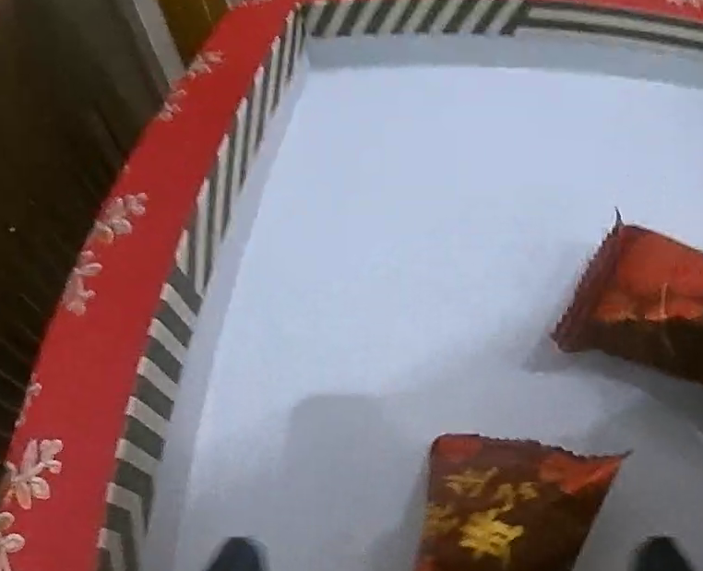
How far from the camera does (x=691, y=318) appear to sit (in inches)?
4.94

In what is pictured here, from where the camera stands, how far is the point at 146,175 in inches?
9.35

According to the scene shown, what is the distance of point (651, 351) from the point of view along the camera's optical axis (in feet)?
0.446

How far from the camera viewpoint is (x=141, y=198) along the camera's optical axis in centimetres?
22.9

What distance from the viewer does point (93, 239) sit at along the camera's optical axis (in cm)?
22.2

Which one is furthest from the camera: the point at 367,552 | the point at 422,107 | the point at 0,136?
the point at 0,136

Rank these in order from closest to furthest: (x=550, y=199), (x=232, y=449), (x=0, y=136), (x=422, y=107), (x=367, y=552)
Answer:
1. (x=367, y=552)
2. (x=232, y=449)
3. (x=550, y=199)
4. (x=422, y=107)
5. (x=0, y=136)

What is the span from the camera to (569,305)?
15.1 centimetres

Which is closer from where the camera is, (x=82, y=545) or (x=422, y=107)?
(x=82, y=545)

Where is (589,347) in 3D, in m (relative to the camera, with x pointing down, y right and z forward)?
(0.016, 0.066, 0.146)

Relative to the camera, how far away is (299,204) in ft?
0.676

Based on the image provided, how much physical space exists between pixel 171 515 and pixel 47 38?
1.474 feet

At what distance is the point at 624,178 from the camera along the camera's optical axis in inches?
7.51

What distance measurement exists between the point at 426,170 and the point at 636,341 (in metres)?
0.102

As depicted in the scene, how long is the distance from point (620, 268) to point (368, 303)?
0.250 feet

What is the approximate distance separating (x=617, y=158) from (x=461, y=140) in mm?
60

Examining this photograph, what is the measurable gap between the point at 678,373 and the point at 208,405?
0.138 m

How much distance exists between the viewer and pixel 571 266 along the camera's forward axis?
172 mm

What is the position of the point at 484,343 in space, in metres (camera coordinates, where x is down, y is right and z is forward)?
(0.017, 0.039, 0.162)

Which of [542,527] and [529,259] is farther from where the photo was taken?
[529,259]

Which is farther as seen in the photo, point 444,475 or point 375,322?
point 375,322

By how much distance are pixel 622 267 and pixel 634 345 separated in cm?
2.2

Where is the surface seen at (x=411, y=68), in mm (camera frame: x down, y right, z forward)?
(-99, 24, 244)
